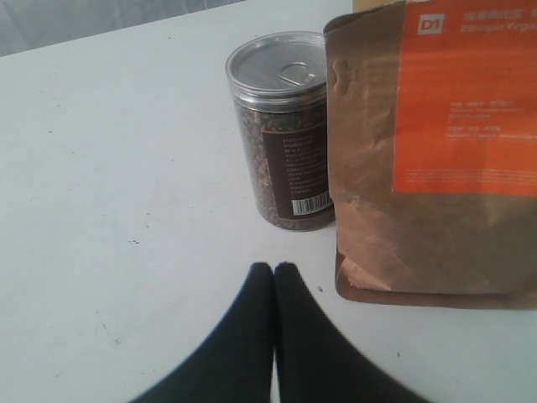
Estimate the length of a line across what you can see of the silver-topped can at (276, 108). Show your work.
Physical size ≈ 13.7 cm
Edge pixels: (272, 34), (285, 229)
Size in pixels = √((285 - 272)² + (229 - 34)²) = 195 px
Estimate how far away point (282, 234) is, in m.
0.313
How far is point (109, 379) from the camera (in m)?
0.247
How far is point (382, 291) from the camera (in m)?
0.263
